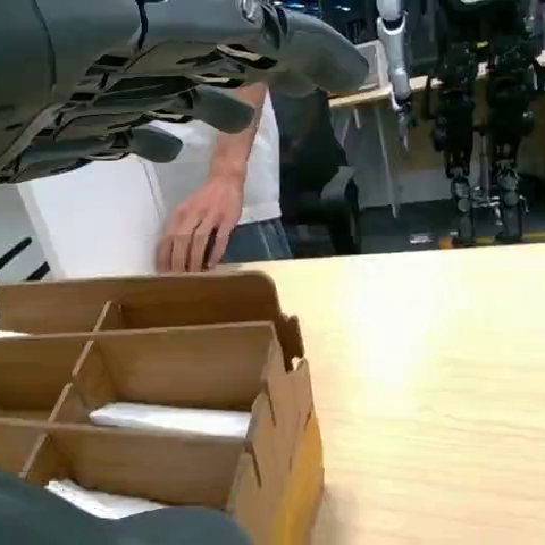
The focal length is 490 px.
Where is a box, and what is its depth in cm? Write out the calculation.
Location: (178, 341)
Endpoints: (105, 491), (162, 277)
Span in pixels = √((162 − 105)² + (491 − 277)²) = 221 px
Actual span ≈ 10.7 cm
Distance = focal length × actual span ÷ span in pixels = 490 × 10.7 ÷ 221 = 23.7 cm
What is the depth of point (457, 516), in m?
0.251
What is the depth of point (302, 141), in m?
1.292
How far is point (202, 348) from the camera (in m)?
0.237
